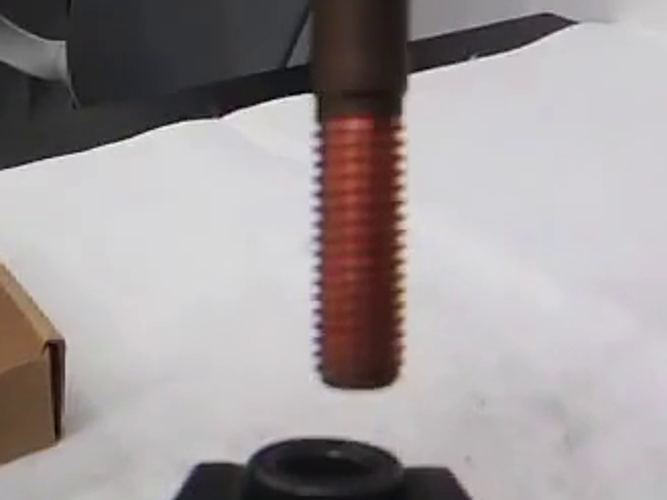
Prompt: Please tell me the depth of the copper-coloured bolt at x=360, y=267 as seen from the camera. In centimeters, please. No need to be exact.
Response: 11

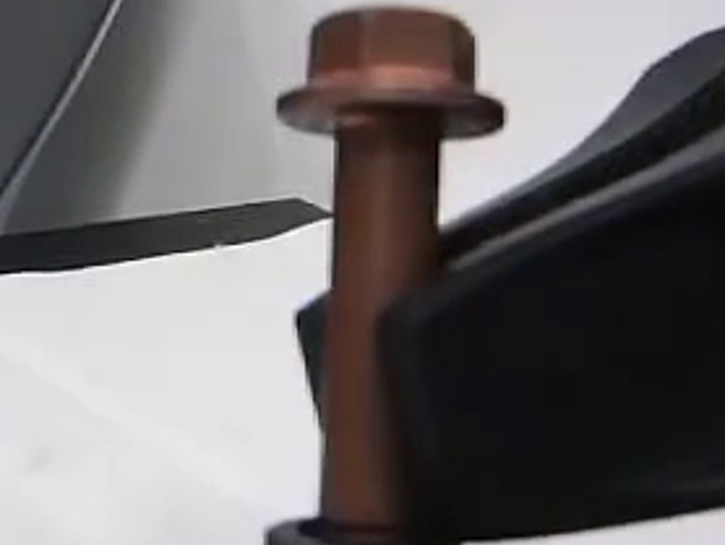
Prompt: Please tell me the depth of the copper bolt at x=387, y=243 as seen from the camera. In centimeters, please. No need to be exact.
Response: 11

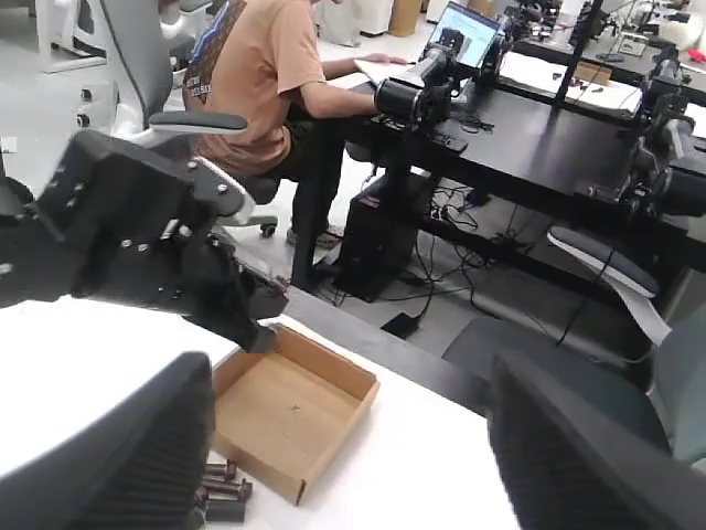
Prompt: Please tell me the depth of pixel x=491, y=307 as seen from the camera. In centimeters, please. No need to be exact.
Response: 204

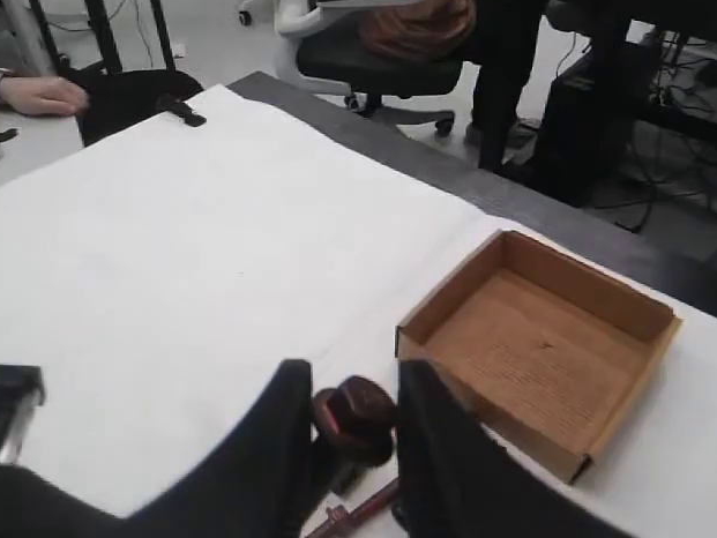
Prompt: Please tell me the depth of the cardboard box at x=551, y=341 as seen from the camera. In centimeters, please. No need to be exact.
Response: 46

